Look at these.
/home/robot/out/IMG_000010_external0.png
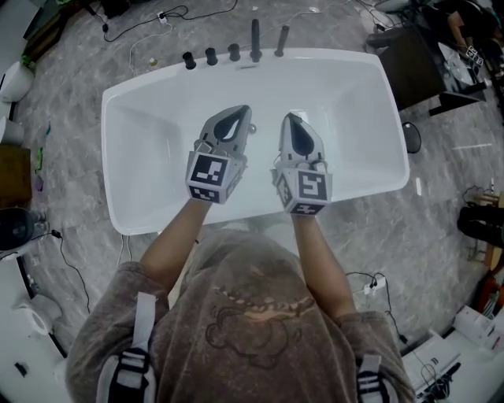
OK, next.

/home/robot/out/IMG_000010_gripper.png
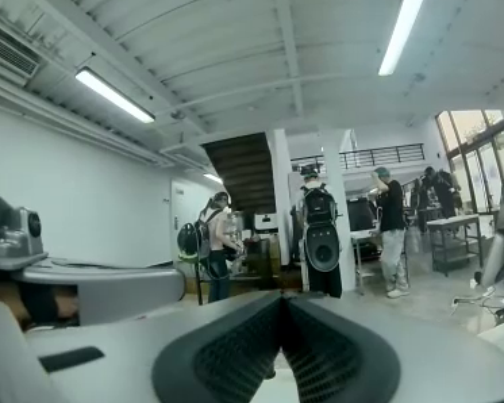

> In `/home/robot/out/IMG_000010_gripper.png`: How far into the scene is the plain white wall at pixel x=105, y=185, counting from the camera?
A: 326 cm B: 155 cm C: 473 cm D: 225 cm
A: 326 cm
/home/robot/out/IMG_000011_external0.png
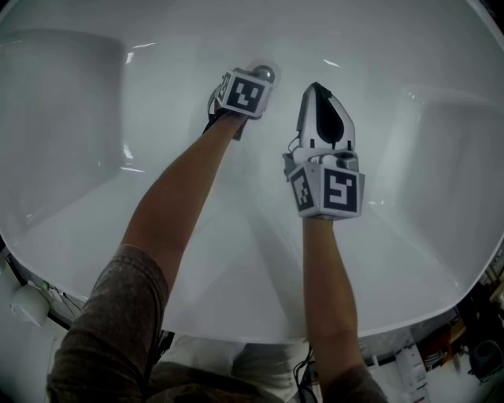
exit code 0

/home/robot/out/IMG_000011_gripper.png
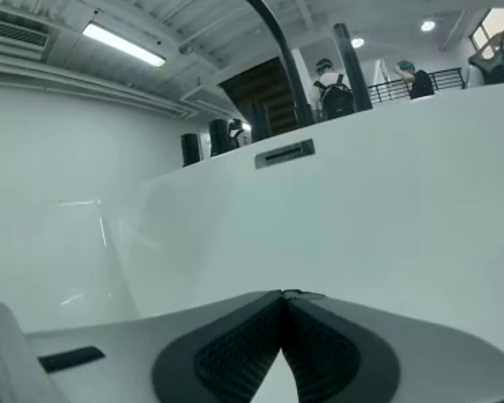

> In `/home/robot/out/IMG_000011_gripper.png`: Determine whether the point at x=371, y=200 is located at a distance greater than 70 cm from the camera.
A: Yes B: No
B: No
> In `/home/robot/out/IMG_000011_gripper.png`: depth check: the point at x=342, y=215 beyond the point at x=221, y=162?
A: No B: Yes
A: No
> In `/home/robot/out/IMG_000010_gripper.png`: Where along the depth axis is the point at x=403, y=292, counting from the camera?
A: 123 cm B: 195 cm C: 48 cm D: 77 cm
B: 195 cm
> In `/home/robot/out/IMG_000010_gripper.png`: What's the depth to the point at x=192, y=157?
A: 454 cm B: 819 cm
A: 454 cm
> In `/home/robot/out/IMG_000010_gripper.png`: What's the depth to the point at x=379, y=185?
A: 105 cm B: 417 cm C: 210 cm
C: 210 cm
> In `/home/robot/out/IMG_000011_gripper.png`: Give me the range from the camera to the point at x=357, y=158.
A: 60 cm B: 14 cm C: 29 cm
C: 29 cm
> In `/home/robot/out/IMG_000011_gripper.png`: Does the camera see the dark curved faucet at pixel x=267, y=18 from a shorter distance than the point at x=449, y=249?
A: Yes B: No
B: No
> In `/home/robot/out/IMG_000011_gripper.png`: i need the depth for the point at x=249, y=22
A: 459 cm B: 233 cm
B: 233 cm
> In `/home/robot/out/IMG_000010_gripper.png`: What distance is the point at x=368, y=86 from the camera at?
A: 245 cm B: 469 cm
A: 245 cm
